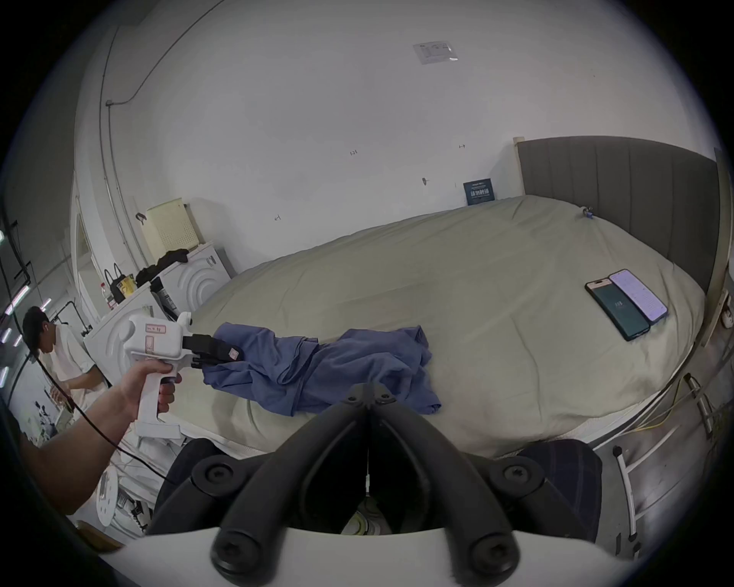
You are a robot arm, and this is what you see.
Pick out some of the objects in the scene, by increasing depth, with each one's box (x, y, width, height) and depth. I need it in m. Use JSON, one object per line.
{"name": "dark blue box", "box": [463, 178, 32, 27], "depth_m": 1.076}
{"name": "white washing machine", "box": [157, 242, 73, 73], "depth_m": 1.119}

